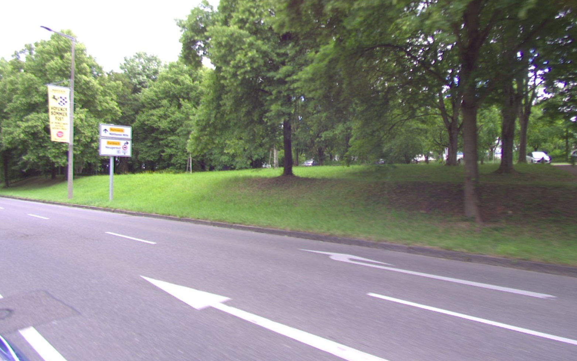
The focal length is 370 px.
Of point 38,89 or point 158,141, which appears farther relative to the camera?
point 158,141

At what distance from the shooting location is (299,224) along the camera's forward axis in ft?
34.5

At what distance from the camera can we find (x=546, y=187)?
10.6 m

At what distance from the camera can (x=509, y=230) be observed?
27.8 feet

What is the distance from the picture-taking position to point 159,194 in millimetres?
22181

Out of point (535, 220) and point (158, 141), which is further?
point (158, 141)

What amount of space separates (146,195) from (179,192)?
220 cm

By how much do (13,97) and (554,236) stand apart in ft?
180

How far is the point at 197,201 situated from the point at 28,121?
31.9m

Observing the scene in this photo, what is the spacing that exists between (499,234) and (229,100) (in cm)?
1328

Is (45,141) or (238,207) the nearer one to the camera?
(238,207)

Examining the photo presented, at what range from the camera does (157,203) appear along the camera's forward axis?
58.7 ft

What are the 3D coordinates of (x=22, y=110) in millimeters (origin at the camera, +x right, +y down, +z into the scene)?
(-27942, -7127, 40245)

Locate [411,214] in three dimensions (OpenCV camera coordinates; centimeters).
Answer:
(368, 98, 1082)

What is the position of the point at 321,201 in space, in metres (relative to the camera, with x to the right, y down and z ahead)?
(1.27, 0.79, 14.19)

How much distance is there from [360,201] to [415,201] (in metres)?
1.97

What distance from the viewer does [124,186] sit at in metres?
26.9

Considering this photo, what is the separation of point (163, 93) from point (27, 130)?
19377mm

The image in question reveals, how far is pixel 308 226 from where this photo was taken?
33.2 feet

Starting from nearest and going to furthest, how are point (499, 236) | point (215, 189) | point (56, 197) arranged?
point (499, 236) < point (215, 189) < point (56, 197)

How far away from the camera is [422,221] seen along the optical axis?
9759 mm

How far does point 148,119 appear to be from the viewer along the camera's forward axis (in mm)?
53239

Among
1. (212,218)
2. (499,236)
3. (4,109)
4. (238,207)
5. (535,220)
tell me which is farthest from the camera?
(4,109)
